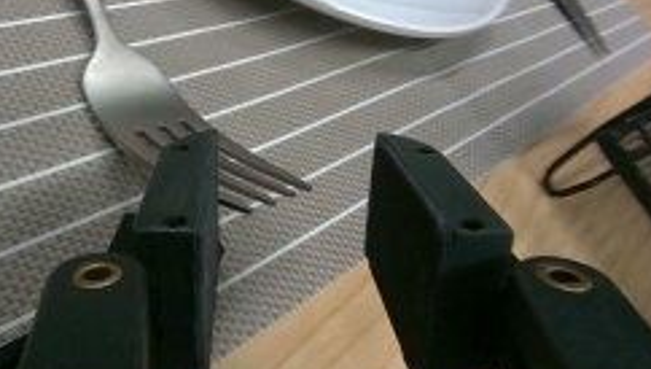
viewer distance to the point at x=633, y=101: 30cm.
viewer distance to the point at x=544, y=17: 30cm.
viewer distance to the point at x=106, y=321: 6cm.
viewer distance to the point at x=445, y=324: 8cm.
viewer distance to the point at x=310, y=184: 15cm.
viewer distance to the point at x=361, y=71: 19cm.
